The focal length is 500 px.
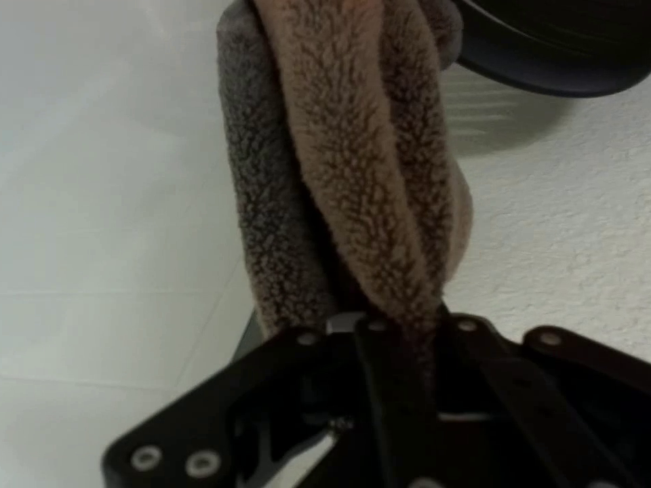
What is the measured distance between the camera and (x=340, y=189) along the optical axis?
0.123 metres

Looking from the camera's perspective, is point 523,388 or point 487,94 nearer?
point 523,388

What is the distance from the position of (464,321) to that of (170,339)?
0.400 m

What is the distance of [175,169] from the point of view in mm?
733

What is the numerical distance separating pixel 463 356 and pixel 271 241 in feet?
0.186

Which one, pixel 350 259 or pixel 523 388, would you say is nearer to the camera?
pixel 523 388

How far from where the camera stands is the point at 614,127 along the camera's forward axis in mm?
485

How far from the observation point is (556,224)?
41.9 cm

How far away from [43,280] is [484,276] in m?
0.530

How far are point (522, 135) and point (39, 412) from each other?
53.9 cm

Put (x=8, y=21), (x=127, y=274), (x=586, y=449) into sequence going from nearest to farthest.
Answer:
(x=586, y=449)
(x=127, y=274)
(x=8, y=21)

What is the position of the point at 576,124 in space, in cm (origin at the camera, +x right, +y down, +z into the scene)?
(24.8, -11.9, 50.5)

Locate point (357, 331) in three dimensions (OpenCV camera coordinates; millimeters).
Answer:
(8, 22, 126)

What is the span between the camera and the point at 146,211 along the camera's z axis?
0.670 metres

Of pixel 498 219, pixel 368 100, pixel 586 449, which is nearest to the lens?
pixel 586 449

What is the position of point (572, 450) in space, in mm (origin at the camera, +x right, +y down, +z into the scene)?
(38, 32, 78)

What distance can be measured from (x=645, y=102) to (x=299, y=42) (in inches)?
19.66

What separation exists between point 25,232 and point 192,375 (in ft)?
1.511

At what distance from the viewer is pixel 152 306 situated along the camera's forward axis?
0.522 metres

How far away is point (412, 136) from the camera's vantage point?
12.6cm

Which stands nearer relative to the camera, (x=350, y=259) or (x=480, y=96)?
(x=350, y=259)

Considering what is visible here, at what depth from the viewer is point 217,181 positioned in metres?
0.674

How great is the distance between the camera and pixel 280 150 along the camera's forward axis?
5.24 inches
